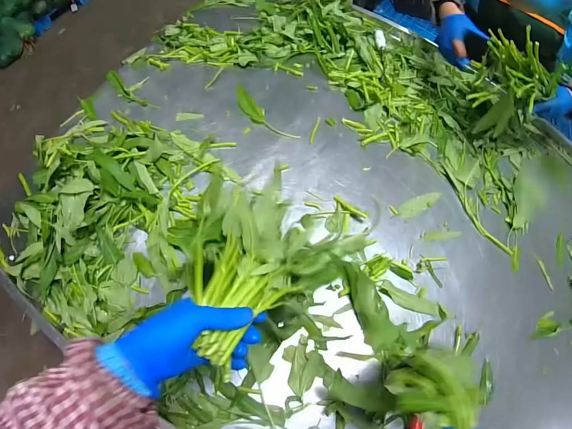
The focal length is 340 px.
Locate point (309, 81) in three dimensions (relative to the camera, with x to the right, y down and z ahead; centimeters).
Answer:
(5.3, -31.3, 75.6)

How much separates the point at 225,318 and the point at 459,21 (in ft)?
2.513

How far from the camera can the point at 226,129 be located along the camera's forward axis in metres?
0.687

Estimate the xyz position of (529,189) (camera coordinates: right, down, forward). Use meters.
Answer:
(0.609, -0.076, 0.697)

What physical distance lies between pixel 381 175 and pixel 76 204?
1.866 ft

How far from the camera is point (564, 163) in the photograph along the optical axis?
2.542 ft

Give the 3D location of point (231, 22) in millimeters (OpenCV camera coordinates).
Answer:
(-149, -539, 835)

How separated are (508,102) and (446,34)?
0.205 m

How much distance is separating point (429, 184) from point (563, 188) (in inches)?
19.33

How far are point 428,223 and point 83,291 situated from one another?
0.647m

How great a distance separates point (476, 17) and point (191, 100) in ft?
2.624

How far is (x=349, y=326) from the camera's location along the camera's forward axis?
1.725 ft

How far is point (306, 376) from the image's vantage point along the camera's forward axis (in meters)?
0.479

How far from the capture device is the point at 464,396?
28.5cm

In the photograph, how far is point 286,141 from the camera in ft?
2.210

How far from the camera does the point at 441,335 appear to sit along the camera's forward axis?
1.761 ft

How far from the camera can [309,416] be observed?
457 millimetres

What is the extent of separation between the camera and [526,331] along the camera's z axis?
55.9cm
